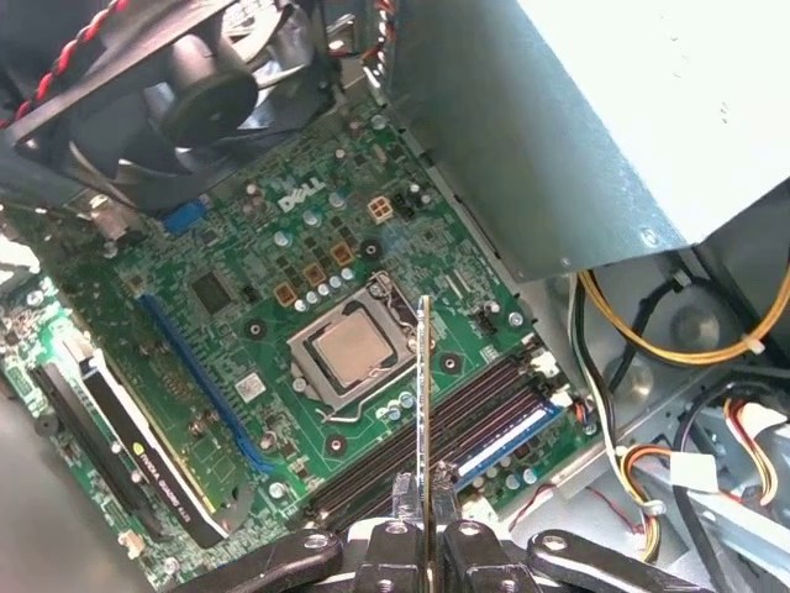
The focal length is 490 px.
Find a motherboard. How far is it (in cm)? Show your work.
Pixel: (212, 357)
Endpoints: (37, 422), (505, 282)
Span in the image = √((505 − 37)² + (422 − 282)²) = 488 px
Physical span ≈ 25.4 cm
Distance from the camera = focal length × physical span / span in the image = 490 × 25.4 / 488 = 25.5 cm
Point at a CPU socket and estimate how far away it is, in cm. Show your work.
Pixel: (352, 351)
Endpoints: (308, 384), (410, 308)
Span in the image = √((410 − 308)² + (384 − 308)²) = 127 px
Physical span ≈ 6.7 cm
Distance from the camera = focal length × physical span / span in the image = 490 × 6.7 / 127 = 25.9 cm
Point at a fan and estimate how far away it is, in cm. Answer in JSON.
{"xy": [190, 87], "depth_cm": 15.0}
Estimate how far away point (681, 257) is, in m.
0.287
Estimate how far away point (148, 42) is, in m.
0.121
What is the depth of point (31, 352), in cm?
25.4
